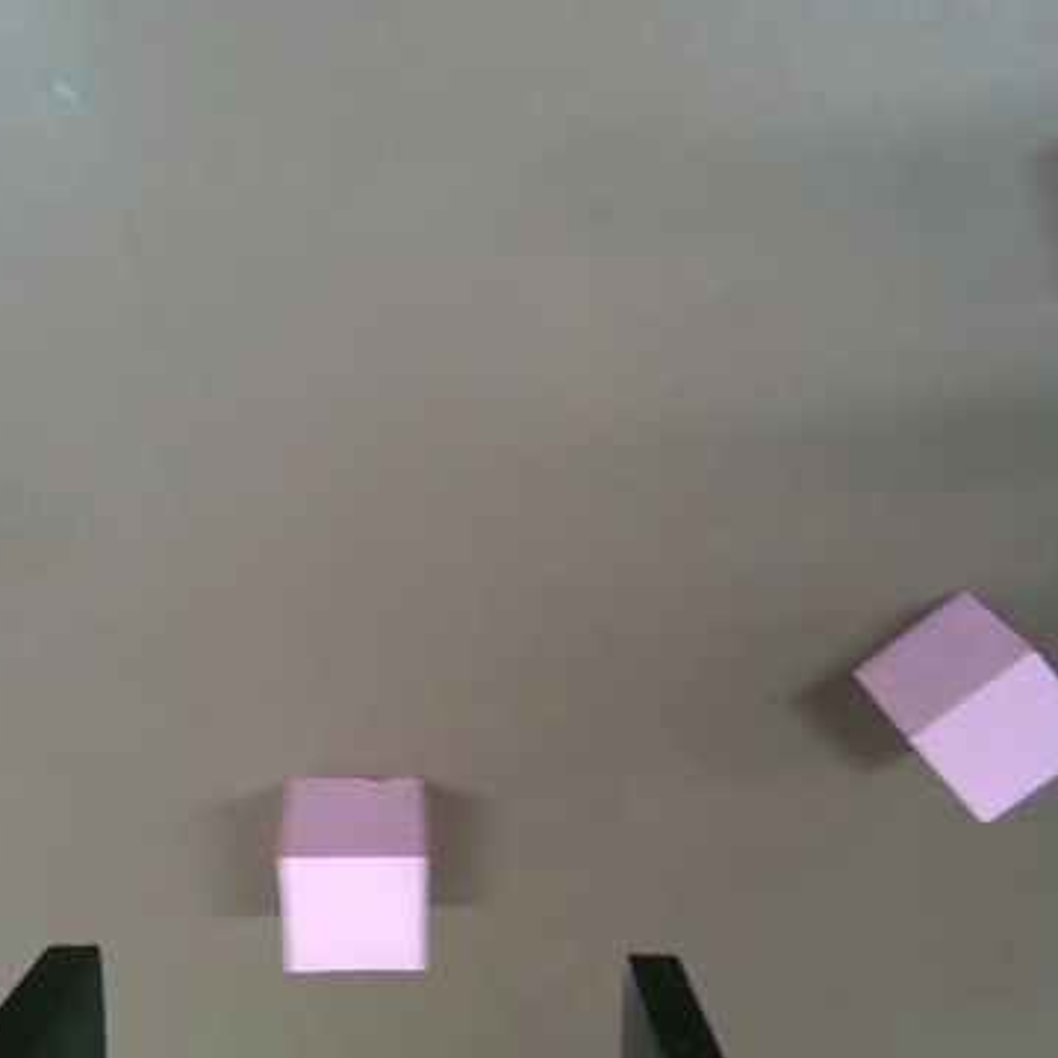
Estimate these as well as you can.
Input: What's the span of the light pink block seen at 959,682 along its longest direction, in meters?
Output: about 0.083 m
